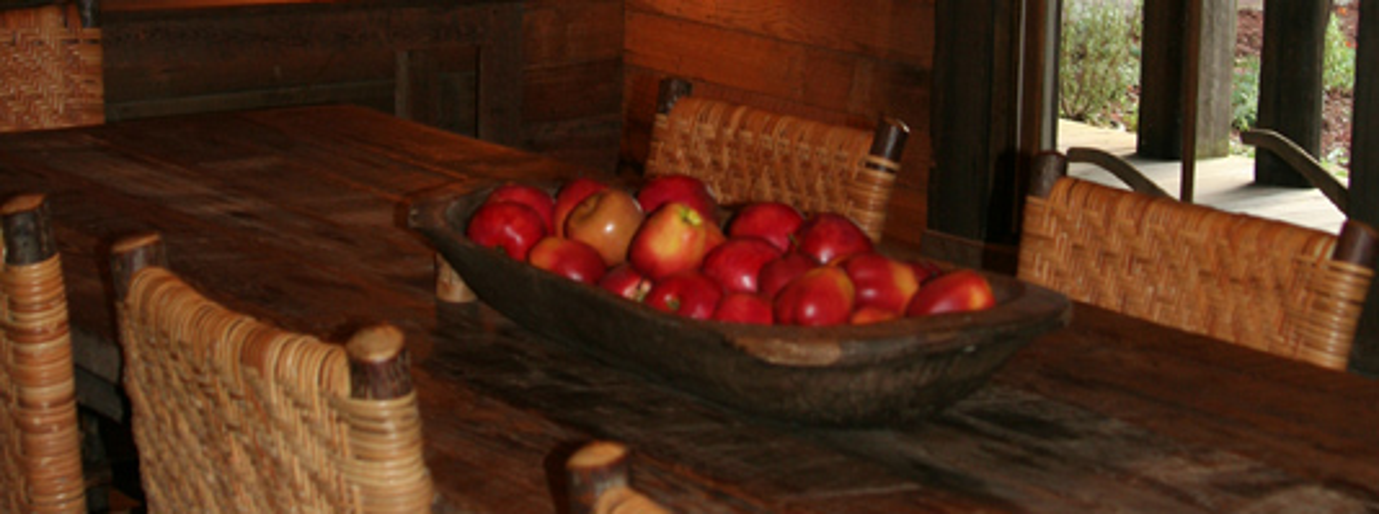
- Please work out how wide the red apple near [672, 241] is. In meters, please. Answer in JSON.
- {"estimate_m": 0.07}
- Give an estimate of the overall length of the pile of red apple near [714, 254]. In meters, please. Answer in JSON.
- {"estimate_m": 0.58}
- How much length does the carved wooden bowl near [755, 355] have, in meters? Answer in JSON.
- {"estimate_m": 0.69}
